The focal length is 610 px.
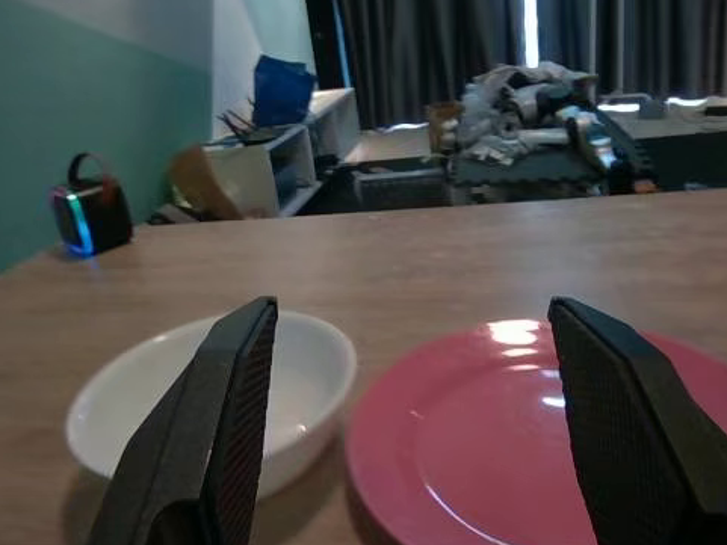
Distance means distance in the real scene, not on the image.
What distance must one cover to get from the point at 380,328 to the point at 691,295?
216mm

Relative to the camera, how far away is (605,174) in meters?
1.53

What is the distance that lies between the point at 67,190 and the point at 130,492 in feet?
2.34

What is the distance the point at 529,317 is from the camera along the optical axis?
1.392 ft

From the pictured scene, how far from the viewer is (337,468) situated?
1.007 feet

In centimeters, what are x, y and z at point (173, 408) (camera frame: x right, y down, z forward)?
(-2.4, 1.7, 7.5)

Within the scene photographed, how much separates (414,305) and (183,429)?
40.1cm

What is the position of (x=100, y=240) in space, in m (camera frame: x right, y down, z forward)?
(-0.313, -0.038, 0.707)

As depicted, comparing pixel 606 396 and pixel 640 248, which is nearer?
pixel 606 396

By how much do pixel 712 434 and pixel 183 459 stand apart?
62 millimetres

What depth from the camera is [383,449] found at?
0.30 metres

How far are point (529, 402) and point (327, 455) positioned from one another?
11.0cm

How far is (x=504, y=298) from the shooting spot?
458 mm

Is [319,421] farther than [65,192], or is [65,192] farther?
[65,192]

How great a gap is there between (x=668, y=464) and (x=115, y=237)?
732 millimetres

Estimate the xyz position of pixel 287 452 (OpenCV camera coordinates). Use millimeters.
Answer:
(-35, 81, 277)

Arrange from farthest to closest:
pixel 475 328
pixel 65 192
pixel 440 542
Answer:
pixel 65 192, pixel 475 328, pixel 440 542

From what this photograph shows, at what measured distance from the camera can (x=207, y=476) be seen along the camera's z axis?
6.9cm

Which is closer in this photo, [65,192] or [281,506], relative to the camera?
[281,506]

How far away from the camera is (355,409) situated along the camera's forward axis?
32.9 cm

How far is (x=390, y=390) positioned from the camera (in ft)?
1.13

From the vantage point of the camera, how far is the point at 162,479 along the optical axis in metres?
0.07

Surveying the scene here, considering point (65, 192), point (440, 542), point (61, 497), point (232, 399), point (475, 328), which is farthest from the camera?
point (65, 192)
